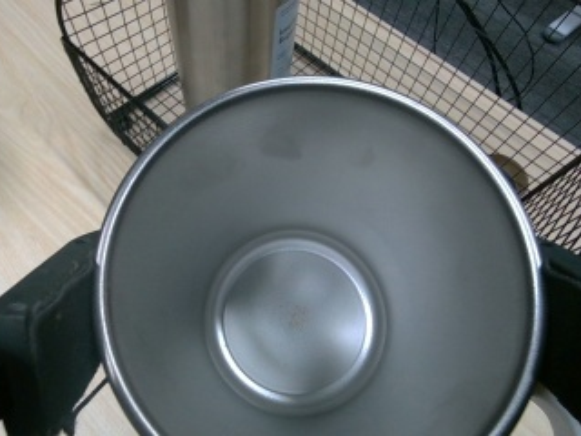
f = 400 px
camera-to-point at (235, 253) distance: 11.2 cm.
camera-to-point at (491, 338) distance: 8.1 cm.
camera-to-point at (28, 64) distance: 38.0 cm.
